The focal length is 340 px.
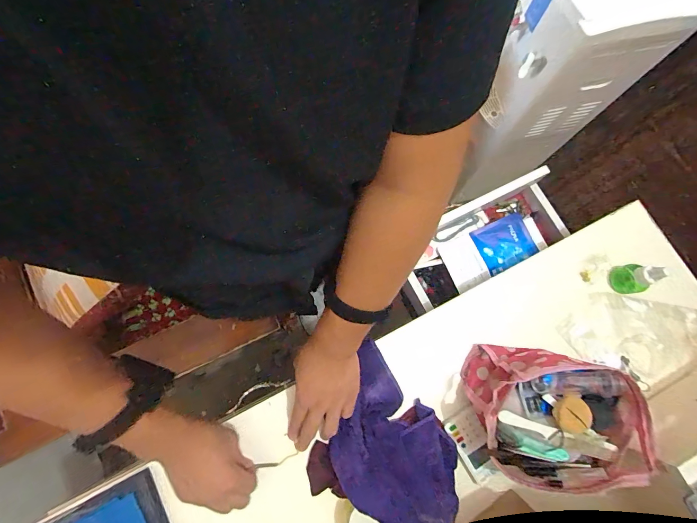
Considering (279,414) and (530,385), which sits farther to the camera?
(279,414)

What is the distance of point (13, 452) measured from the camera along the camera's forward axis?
665 millimetres

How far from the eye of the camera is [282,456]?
0.471 metres

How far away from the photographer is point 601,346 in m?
0.515

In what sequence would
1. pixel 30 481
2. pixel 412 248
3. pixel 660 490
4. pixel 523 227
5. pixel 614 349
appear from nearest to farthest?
1. pixel 412 248
2. pixel 660 490
3. pixel 614 349
4. pixel 523 227
5. pixel 30 481

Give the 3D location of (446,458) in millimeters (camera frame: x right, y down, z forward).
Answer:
(130, 260, 454)

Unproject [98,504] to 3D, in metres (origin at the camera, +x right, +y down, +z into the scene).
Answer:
(-0.314, 0.305, 0.432)

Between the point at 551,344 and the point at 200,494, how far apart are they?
1.692 feet

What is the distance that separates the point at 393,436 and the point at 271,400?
6.89 inches

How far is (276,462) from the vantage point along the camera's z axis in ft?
1.540

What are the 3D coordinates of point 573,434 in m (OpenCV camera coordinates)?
(0.261, 0.201, 0.400)

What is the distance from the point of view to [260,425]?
0.480 m

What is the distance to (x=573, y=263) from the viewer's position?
0.571 meters

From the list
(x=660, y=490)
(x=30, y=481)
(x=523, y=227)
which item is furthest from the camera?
(x=30, y=481)

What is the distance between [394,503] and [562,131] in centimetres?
96.0

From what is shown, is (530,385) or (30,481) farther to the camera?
(30,481)

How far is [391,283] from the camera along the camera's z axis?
0.322 metres

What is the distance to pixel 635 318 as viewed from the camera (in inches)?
20.39

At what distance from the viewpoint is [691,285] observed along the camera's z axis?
54.4 cm

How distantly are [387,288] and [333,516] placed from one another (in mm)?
341

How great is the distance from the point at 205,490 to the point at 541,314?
20.80 inches

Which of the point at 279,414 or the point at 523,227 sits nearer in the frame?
the point at 279,414

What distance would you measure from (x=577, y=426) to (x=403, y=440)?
205 millimetres
